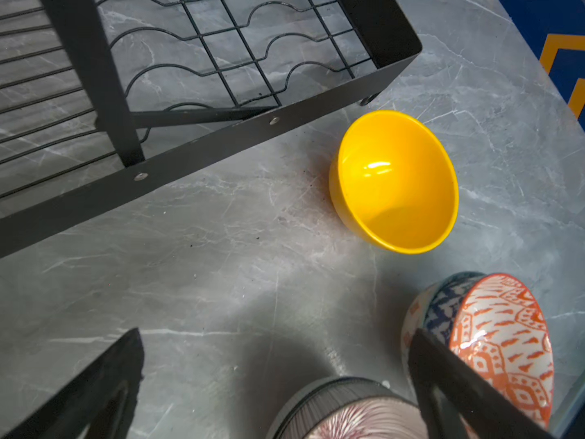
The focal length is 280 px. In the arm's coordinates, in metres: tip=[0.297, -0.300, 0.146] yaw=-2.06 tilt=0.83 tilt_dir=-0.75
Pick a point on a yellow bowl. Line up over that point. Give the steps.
Yellow bowl: pixel (393, 180)
Spot straight below the gripper: (228, 313)
Offset right in the picture ≈ 0.149 m
Offset up in the picture ≈ 0.109 m
Picture right, in the arm's axes = (cos(yaw), sin(yaw)) = (cos(-2.06), sin(-2.06)) = (-0.470, -0.883)
Picture up, in the arm's axes = (-sin(yaw), cos(yaw)) = (0.883, -0.470)
Move = offset right × picture right + offset up × picture up = 0.149 × (-0.470, -0.883) + 0.109 × (0.883, -0.470) = (0.026, -0.183) m
Target = tip + move = (0.297, -0.300) + (0.026, -0.183) = (0.323, -0.483) m
Length of the move = √(0.026² + (-0.183)²) = 0.185 m
Already lined up (within 0.02 m)? 0.185 ≥ 0.02, so no
